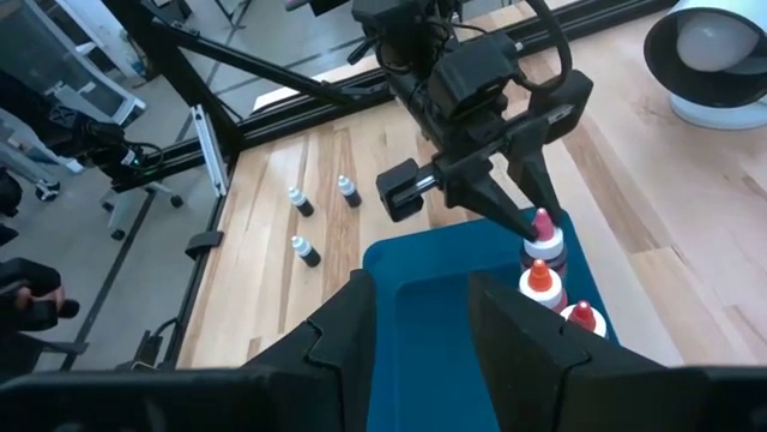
Should the end effector go left or right so it's aligned with the white cylinder at pixel [710, 54]?

right

Along the gripper's pointing direction, how far is the fingertip plane from the white cylinder at pixel [710, 54]? A rough figure will do. Write numbers in words.

twenty-eight centimetres

In the gripper frame, where vertically is the white cylinder at pixel [710, 54] compared with the gripper's line of pointing? A rough figure will do. Write numbers in words.

up seven centimetres

